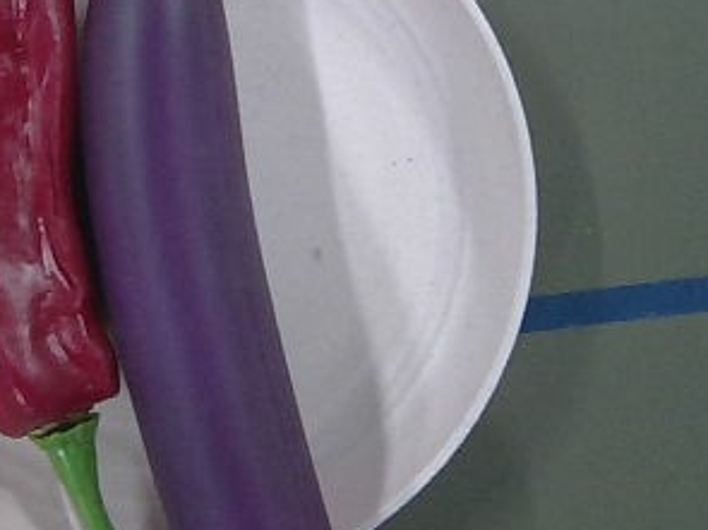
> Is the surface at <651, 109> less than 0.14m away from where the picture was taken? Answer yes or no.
No
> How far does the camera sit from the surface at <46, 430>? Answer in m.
0.275m
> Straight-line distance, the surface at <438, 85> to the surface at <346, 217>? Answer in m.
0.043m
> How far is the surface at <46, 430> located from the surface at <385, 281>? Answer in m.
0.098m
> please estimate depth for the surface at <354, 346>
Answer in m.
0.308m
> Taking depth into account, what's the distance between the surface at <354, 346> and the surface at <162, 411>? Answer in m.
0.065m
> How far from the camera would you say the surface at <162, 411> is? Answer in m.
0.263m
